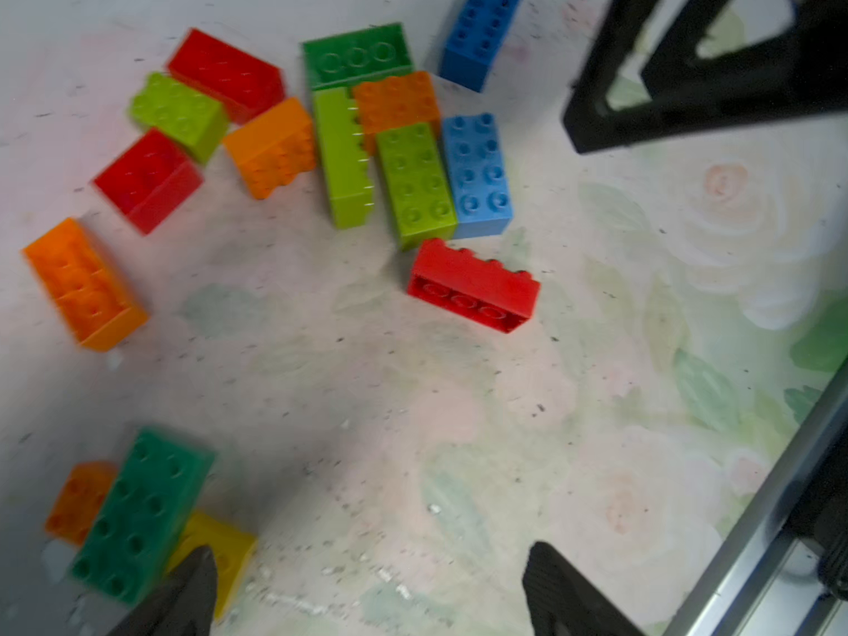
> If the arm on the image's left takes whichever of the two is further left, which does it take, the green brick seen at (418, 190) or the orange brick seen at (273, 145)?
the orange brick
> Suppose the robot spins its wrist half a turn around the camera's viewing axis. Would the green brick seen at (418, 190) then appear right or left of the orange brick seen at (273, 145)?
left
